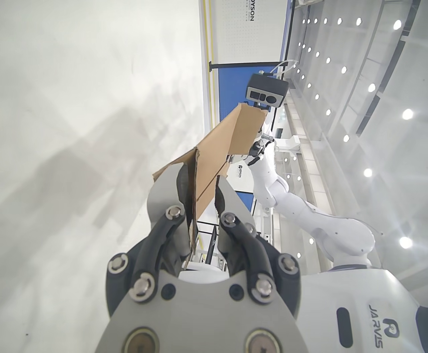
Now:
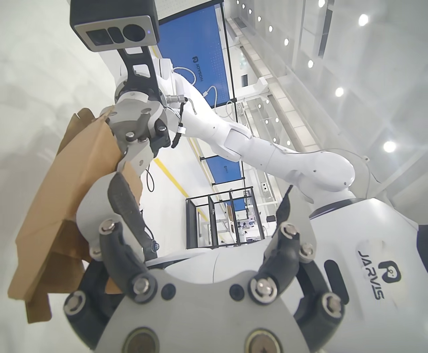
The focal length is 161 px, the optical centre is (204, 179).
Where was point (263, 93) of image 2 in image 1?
[293, 150]
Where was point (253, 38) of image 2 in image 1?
[298, 100]
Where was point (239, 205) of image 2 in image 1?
hidden
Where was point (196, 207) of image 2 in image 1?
[198, 232]
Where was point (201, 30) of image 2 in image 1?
hidden
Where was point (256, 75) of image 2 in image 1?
[291, 132]
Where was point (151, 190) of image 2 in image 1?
hidden
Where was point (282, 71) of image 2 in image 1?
[317, 136]
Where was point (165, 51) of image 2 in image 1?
[222, 88]
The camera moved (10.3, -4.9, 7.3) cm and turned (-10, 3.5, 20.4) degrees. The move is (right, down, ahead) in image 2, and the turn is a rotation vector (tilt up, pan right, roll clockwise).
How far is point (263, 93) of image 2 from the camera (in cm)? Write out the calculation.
Same point in image 1: (293, 150)
Lens distortion: small
With the camera's turn undone = (293, 150) rotated by (10, -3.5, -20.4) degrees = (265, 92)
Shift in x = 265 − 263 = 2 px, too small to triangulate
Depth ≈ 561.8 cm
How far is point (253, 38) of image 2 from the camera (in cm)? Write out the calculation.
Same point in image 1: (298, 100)
Lens distortion: too large to triangulate
Depth ≈ 558.2 cm
